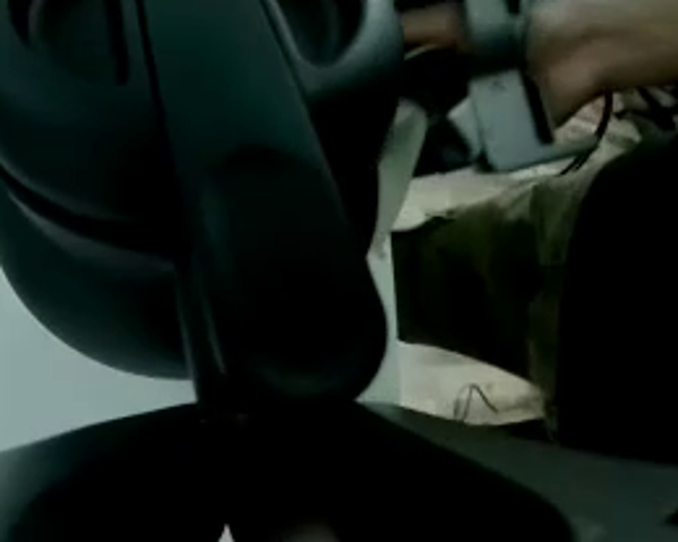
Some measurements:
How far is point <392, 170> from me, looking through this camera?

21.7 centimeters, roughly.

What distance is there between point <392, 170> and point <444, 110>?

Approximately 4.3 centimeters.

Tell me the distance from the viewpoint to point <63, 410>.

It's about 20.7 centimeters away.

Give me the range from the camera to point <512, 95>.

That's 17.8 centimeters.

I'd like the distance from the camera to point <488, 123>.

That's 18.3 centimeters.

What depth does the camera see point <614, 61> at?

16.4 centimeters or so.

